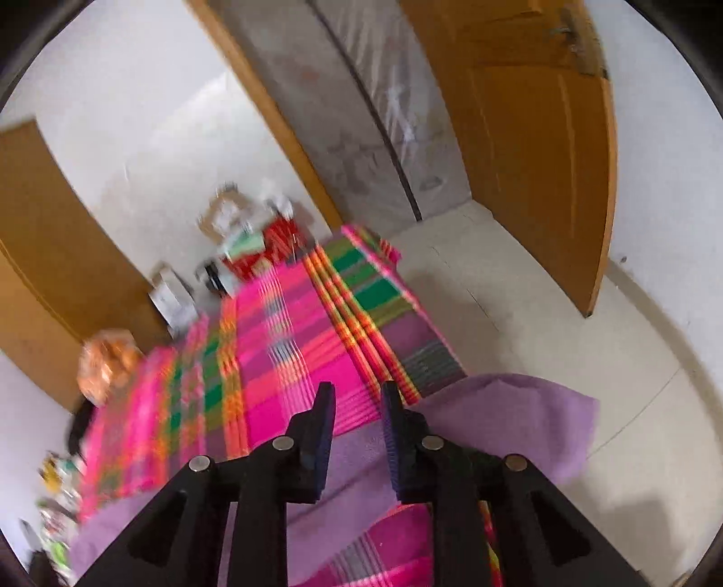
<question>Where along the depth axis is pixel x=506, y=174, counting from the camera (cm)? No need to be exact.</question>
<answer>95 centimetres.</answer>
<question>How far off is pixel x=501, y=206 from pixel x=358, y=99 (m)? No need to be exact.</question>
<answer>0.88 metres.</answer>
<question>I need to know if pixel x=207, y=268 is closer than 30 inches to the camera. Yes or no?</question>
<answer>No.</answer>
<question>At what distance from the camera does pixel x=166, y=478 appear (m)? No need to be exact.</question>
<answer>0.21 metres.</answer>
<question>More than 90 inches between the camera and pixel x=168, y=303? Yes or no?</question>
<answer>No.</answer>
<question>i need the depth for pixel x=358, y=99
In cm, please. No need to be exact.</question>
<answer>104 centimetres.</answer>
